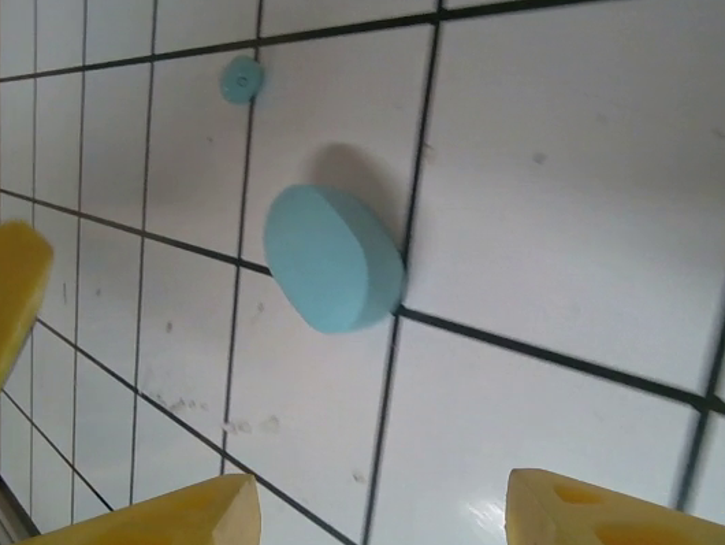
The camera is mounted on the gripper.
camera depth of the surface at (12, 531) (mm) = 534
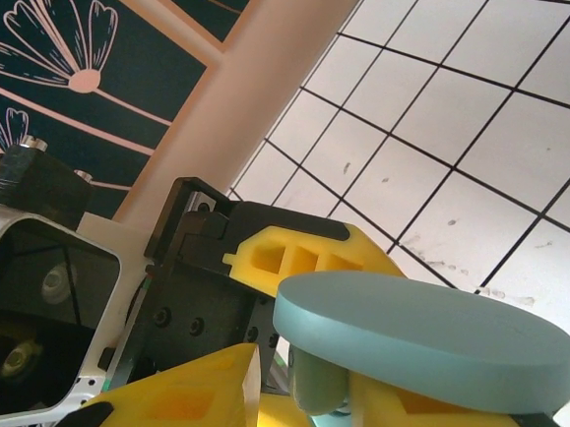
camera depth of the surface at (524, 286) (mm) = 333
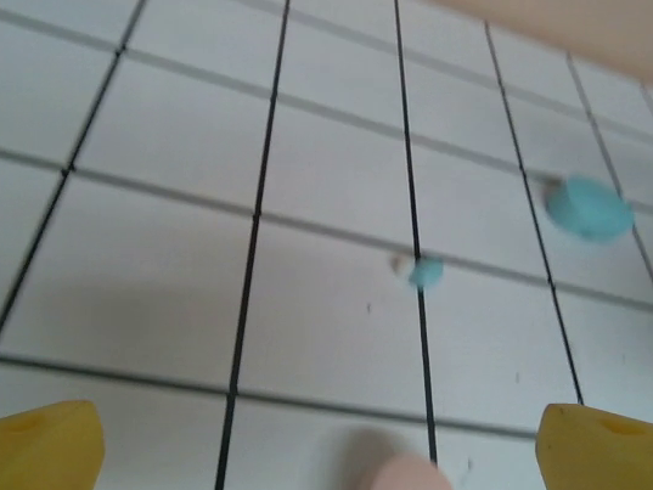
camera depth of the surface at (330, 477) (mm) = 208
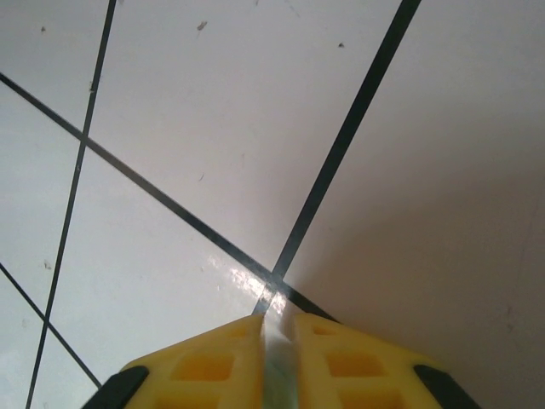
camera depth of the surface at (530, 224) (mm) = 66
